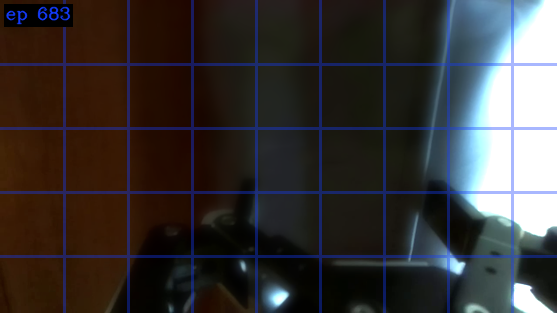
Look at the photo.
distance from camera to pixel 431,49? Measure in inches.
5.5 in, roughly.

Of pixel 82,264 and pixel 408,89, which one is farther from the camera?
Pixel 82,264.

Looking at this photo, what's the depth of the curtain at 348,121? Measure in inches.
It's 6.4 in away.

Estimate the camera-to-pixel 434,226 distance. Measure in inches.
6.0 in.

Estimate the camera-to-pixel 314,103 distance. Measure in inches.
6.5 in.

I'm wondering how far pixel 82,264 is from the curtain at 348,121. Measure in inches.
It comes to 21.1 in.

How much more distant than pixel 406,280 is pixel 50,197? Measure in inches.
Around 14.6 in deeper.

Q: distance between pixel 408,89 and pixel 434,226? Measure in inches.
It comes to 2.6 in.

